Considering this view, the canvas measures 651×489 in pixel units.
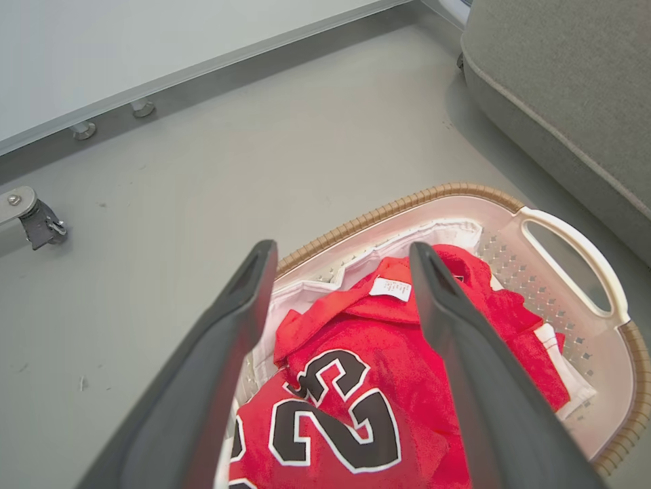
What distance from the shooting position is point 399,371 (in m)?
0.24

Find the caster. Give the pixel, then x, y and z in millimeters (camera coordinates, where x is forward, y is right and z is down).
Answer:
[38, 223], at (423, -369, -26)

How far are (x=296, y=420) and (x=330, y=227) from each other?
28.6 cm

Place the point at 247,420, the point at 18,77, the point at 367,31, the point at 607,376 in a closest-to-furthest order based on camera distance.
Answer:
the point at 247,420 < the point at 607,376 < the point at 18,77 < the point at 367,31

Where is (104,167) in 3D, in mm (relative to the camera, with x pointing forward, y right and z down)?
(525, -351, -123)

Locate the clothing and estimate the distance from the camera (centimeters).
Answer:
(367,381), 21.8 centimeters

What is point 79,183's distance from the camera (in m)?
0.51

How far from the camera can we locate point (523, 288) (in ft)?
1.04

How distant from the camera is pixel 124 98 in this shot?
0.49 metres

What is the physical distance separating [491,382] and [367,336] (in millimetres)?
199

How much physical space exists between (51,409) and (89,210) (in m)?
0.27

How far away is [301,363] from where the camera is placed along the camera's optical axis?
0.832ft

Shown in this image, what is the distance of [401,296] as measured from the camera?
26.5 cm

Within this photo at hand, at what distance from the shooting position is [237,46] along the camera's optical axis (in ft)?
1.68

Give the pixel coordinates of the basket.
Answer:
(577,271)

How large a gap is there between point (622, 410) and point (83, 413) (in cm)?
50.9

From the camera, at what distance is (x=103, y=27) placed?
408mm

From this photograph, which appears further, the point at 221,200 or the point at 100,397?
the point at 221,200

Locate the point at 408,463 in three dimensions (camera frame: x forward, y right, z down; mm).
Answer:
(199, 50, 131)

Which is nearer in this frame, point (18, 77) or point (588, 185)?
point (588, 185)
